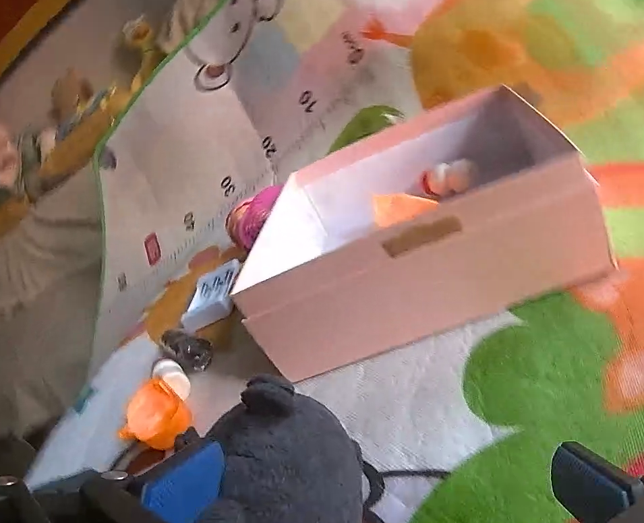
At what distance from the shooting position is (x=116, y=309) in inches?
34.69

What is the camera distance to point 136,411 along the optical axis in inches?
12.42

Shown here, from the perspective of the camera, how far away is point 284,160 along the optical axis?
0.698 metres

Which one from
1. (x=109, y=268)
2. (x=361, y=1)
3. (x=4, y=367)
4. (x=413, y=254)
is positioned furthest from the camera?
(x=4, y=367)

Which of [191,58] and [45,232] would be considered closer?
[191,58]

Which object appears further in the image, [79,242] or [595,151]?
[79,242]

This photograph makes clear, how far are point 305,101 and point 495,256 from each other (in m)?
0.482

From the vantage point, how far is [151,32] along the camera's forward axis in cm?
136.0

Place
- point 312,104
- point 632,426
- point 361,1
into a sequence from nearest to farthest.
point 632,426 → point 361,1 → point 312,104

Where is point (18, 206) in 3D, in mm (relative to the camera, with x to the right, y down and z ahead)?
(-1104, -230, 1582)

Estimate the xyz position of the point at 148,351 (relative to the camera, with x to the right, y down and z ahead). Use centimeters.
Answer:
(-16.1, 7.8, 43.9)

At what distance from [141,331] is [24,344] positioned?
3.229ft

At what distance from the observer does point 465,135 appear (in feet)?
1.285

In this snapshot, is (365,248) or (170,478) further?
(365,248)

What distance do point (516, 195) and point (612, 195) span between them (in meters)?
0.115

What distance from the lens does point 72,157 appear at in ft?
4.712

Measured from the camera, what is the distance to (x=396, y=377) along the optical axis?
251mm

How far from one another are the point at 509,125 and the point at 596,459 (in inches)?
13.23

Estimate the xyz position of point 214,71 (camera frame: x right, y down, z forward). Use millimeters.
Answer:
(-174, -301, 746)

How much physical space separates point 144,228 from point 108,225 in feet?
0.337

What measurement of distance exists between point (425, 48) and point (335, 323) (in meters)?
0.387

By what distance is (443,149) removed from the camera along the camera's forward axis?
0.400 m

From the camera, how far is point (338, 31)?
58.8 centimetres
